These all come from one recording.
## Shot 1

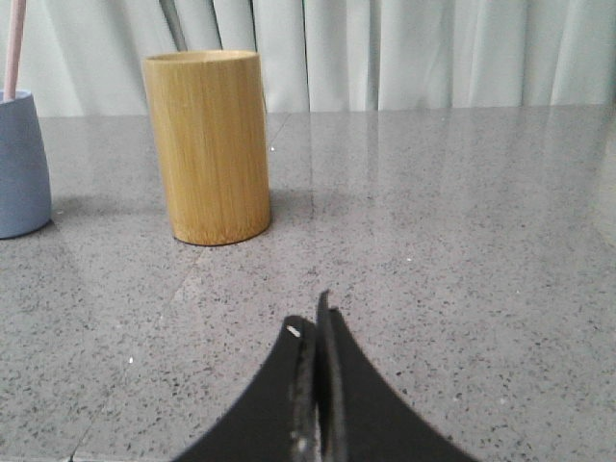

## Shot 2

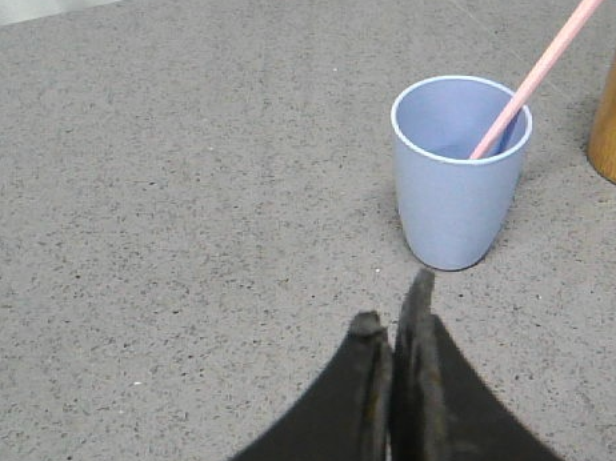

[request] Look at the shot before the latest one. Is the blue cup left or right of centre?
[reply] left
